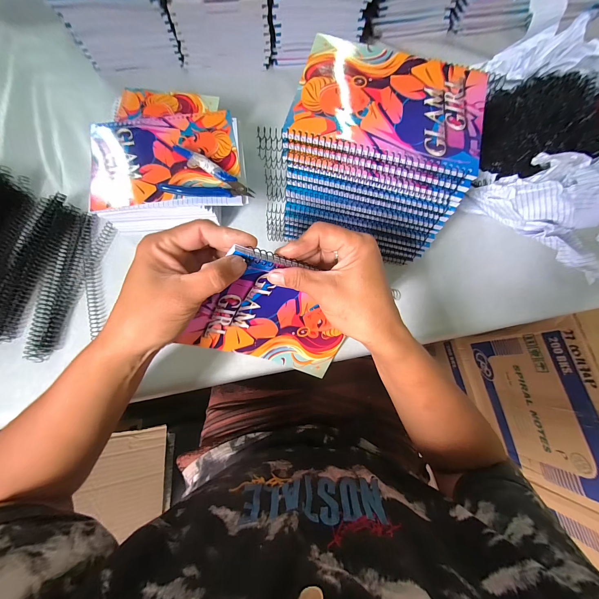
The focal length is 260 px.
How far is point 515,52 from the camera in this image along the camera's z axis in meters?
0.422

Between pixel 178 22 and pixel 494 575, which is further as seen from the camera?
pixel 178 22

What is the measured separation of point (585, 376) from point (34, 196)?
904 mm

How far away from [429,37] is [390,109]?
485mm

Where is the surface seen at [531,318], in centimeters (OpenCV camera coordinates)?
(34.3, 2.9, 39.1)

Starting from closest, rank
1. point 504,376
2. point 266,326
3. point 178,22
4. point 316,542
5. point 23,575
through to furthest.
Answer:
1. point 23,575
2. point 316,542
3. point 266,326
4. point 178,22
5. point 504,376

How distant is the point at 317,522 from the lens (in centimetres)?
22.0

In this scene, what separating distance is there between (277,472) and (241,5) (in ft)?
2.197

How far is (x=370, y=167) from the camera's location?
0.901ft

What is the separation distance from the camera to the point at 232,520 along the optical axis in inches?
8.57

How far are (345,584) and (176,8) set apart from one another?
716mm

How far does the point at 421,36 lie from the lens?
1.804ft

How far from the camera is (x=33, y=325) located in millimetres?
346

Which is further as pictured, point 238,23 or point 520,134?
point 238,23

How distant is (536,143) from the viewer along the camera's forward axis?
0.374 meters

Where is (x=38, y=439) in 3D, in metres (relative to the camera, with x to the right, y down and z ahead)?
(-0.203, 0.109, 0.205)

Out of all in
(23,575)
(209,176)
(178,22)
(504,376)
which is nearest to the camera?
(23,575)

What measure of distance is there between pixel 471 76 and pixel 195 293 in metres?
0.374

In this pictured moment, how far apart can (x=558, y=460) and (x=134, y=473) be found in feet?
2.558

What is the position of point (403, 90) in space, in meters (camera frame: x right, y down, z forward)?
(0.112, -0.224, 0.283)

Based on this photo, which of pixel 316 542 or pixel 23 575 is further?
pixel 316 542

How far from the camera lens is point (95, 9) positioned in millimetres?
400

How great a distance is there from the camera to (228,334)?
0.291 m
